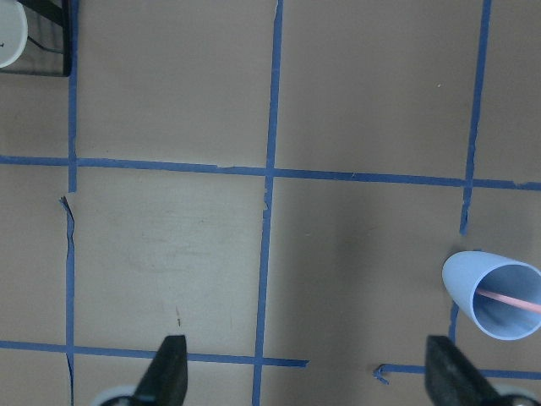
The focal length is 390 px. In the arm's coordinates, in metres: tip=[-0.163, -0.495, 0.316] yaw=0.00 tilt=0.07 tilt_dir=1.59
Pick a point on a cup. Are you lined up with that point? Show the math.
Cup: at (468, 270)
Going straight down, the gripper lands at: (285, 239)
Gap right in the image ≈ 0.192 m
Gap up in the image ≈ -0.026 m
Image right, in the arm's axes = (cos(yaw), sin(yaw)) = (cos(0.00), sin(0.00)) = (1.000, 0.000)
Image up, in the arm's axes = (-sin(yaw), cos(yaw)) = (0.000, 1.000)
Move = gap right * image right + gap up * image up = 0.192 * (1.000, 0.000) + (-0.026) * (0.000, 1.000) = (0.192, -0.026) m
Target = tip + move = (-0.163, -0.495) + (0.192, -0.026) = (0.029, -0.521) m
Length of the move = sqrt(0.192^2 + (-0.026)^2) = 0.194 m
Lined up (within 0.02 m)? 0.194 >= 0.02, so no
